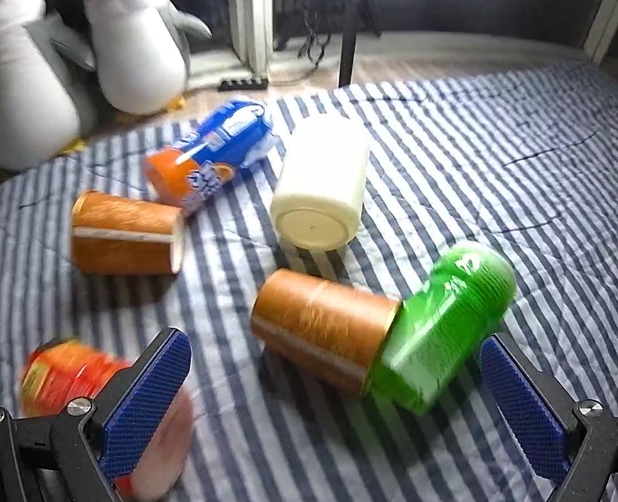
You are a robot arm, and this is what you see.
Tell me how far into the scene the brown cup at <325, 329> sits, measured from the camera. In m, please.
0.207 m.
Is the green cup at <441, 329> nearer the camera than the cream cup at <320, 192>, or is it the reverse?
The green cup.
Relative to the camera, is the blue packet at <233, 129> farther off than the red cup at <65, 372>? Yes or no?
Yes.
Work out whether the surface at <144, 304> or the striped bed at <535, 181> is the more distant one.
The striped bed at <535, 181>.
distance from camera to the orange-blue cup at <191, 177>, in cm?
28.8 cm.
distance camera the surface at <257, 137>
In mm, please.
321 mm.
